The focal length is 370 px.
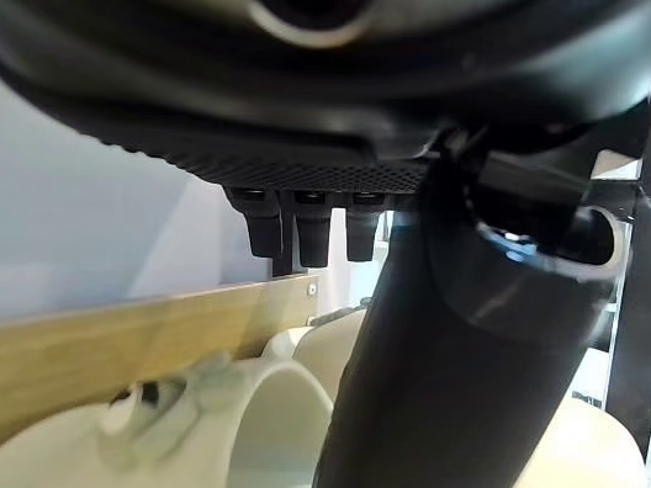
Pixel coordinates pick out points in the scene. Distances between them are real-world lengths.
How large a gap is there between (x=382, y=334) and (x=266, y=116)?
39 millimetres

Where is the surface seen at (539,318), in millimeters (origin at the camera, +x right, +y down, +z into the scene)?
(31, 11, 51)

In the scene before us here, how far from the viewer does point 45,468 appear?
5.36 inches

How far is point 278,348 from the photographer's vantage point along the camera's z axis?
10.66 inches

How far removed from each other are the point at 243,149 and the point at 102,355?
162 millimetres

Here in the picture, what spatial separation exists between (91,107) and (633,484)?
21.7 centimetres

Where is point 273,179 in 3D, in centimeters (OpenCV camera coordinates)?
(-1.1, -1.4, 8.3)

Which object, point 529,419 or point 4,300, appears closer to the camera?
point 529,419

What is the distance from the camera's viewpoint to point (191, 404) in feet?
0.456

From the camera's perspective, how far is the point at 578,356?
5.5 centimetres

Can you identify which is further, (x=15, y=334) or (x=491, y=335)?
(x=15, y=334)

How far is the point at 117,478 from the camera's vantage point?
0.421 ft

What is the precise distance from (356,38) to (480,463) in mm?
70

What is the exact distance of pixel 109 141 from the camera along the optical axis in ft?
0.201

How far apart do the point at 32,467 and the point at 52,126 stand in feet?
0.469

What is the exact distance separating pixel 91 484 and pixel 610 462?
0.658ft

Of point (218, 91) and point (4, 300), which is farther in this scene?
point (4, 300)

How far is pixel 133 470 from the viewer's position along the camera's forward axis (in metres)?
0.129

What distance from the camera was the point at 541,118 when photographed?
53mm

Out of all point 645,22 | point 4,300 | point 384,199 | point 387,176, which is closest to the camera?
point 645,22

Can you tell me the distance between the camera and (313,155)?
0.213ft

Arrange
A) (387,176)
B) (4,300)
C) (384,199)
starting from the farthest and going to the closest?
(4,300) → (384,199) → (387,176)

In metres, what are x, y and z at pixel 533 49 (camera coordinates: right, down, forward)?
(0.025, -0.023, 0.043)
